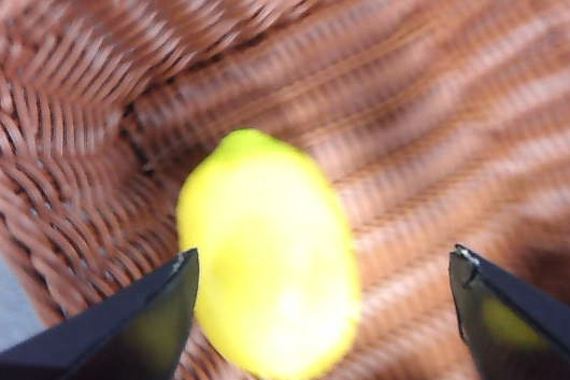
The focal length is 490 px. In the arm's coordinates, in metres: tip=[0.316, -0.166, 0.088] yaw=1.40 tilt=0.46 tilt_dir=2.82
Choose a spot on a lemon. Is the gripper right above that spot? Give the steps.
Lemon: at (259, 211)
Going straight down, the gripper lands at: (322, 257)
Offset right in the picture ≈ -0.020 m
Offset up in the picture ≈ 0.014 m
Picture right, in the arm's axes = (cos(yaw), sin(yaw)) = (cos(1.40), sin(1.40)) = (0.170, 0.985)
Picture up, in the arm's axes = (-sin(yaw), cos(yaw)) = (-0.985, 0.170)
Move = offset right * picture right + offset up * picture up = -0.020 * (0.170, 0.985) + 0.014 * (-0.985, 0.170) = (-0.017, -0.017) m
Target = tip + move = (0.316, -0.166) + (-0.017, -0.017) = (0.299, -0.183) m
Length of the move = sqrt((-0.017)^2 + (-0.017)^2) = 0.024 m
Lined up (within 0.02 m)? 0.024 >= 0.02, so no
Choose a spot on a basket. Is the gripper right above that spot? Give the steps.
Basket: at (431, 47)
Going straight down, the gripper lands at: (322, 257)
Offset right in the picture ≈ 0.052 m
Offset up in the picture ≈ 0.086 m
Picture right, in the arm's axes = (cos(yaw), sin(yaw)) = (cos(1.40), sin(1.40)) = (0.170, 0.985)
Picture up, in the arm's axes = (-sin(yaw), cos(yaw)) = (-0.985, 0.170)
Move = offset right * picture right + offset up * picture up = 0.052 * (0.170, 0.985) + 0.086 * (-0.985, 0.170) = (-0.076, 0.066) m
Target = tip + move = (0.316, -0.166) + (-0.076, 0.066) = (0.240, -0.100) m
Length of the move = sqrt((-0.076)^2 + 0.066^2) = 0.101 m
Lined up (within 0.02 m)? 0.101 >= 0.02, so no
